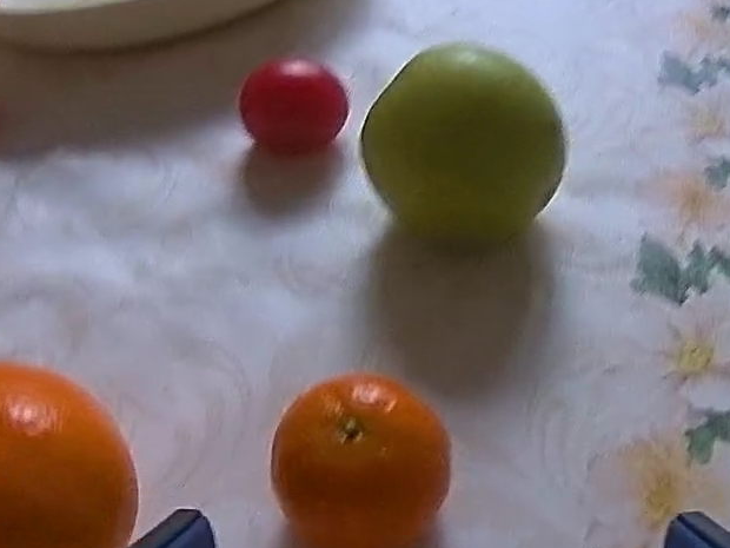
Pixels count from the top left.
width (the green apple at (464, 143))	4.9cm
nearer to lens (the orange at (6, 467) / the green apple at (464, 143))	the orange
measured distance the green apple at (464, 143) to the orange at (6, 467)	12.4cm
